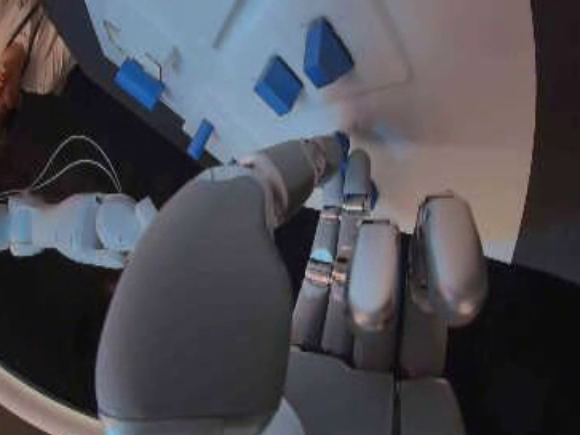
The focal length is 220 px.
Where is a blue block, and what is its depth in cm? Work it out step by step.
Location: (326, 56)
Edge pixels: (306, 31), (338, 79)
Apparent span = √((338 − 306)² + (79 − 31)²) = 58 px
Actual span ≈ 2.1 cm
Depth = focal length × actual span ÷ apparent span = 220 × 2.1 ÷ 58 = 8.0 cm
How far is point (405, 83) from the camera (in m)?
0.077
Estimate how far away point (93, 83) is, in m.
0.474
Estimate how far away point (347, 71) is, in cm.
7.9
